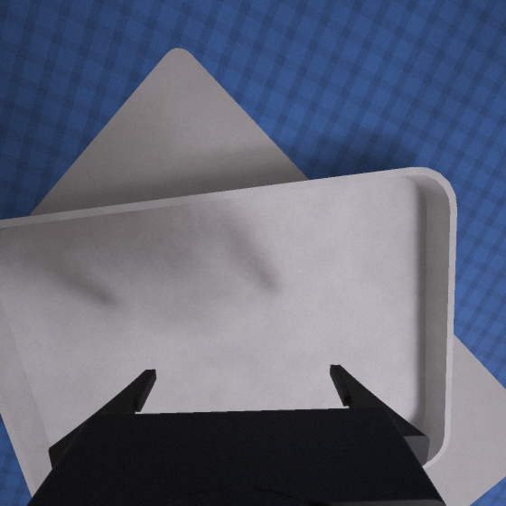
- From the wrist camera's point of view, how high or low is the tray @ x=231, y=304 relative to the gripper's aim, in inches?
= 0.9 up
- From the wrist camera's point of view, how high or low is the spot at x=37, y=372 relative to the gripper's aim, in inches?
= 0.9 down
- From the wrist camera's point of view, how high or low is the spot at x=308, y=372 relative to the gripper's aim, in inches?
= 1.3 down
